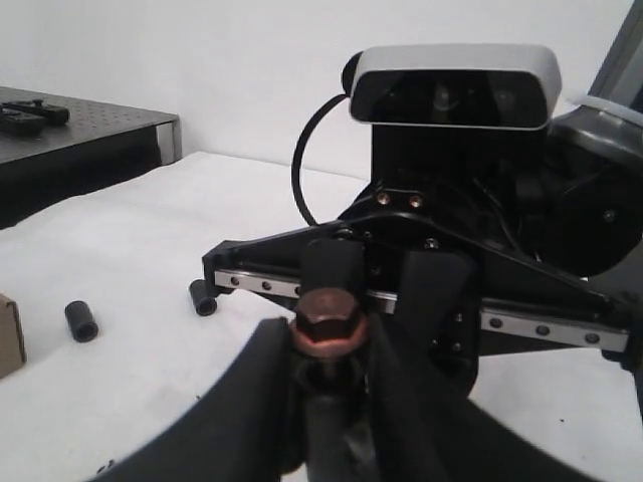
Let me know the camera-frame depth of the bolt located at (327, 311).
around 111 mm
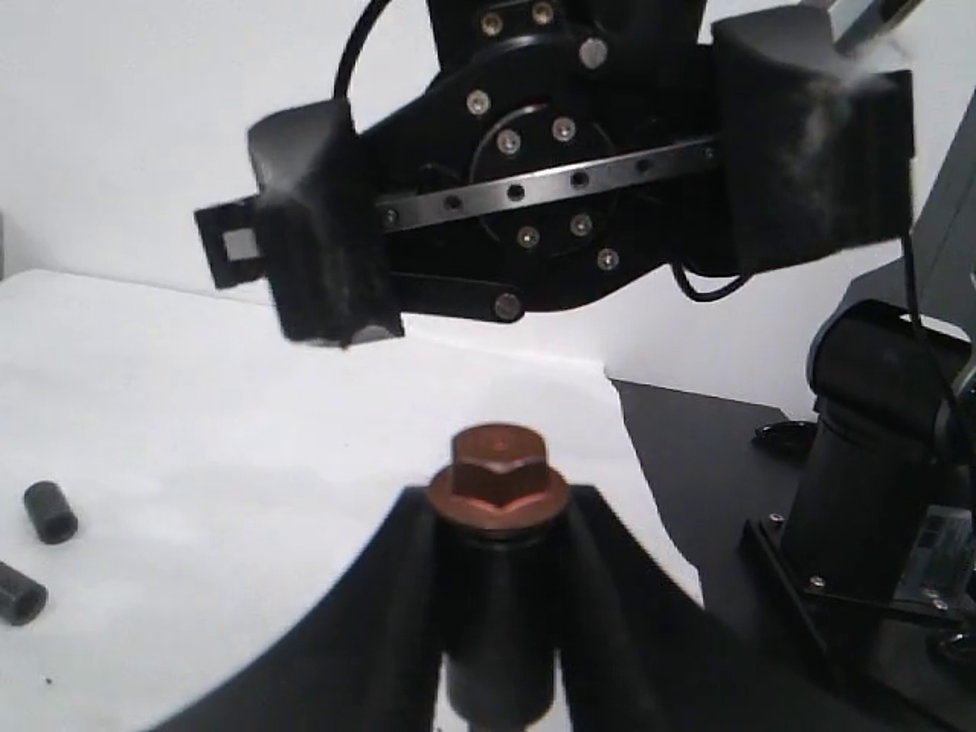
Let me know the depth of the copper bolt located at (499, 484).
around 101 mm
